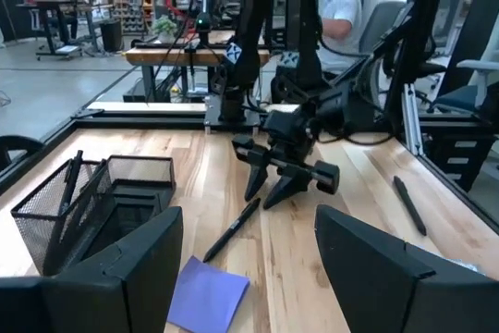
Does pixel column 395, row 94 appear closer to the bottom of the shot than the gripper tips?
No.

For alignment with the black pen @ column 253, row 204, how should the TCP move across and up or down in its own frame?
In the gripper's frame, pointing the fingers straight at the black pen @ column 253, row 204 calls for a shift of 2.8 centimetres to the right and 14.9 centimetres down.

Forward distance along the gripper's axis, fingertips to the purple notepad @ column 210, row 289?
17.0 centimetres.

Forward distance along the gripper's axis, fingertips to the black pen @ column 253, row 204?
30.9 centimetres.

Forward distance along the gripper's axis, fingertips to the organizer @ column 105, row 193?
25.9 centimetres.

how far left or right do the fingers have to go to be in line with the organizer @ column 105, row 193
17.0 centimetres to the left.

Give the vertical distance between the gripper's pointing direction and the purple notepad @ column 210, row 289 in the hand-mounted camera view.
Target offset 18.5 centimetres down.

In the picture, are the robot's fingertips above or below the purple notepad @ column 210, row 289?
The robot's fingertips appear above the purple notepad @ column 210, row 289 in the picture.

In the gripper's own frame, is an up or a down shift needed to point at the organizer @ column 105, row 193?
In the tool frame, the vertical direction toward the organizer @ column 105, row 193 is down.

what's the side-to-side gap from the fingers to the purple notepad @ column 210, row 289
For the purple notepad @ column 210, row 289: 3.0 centimetres to the left.

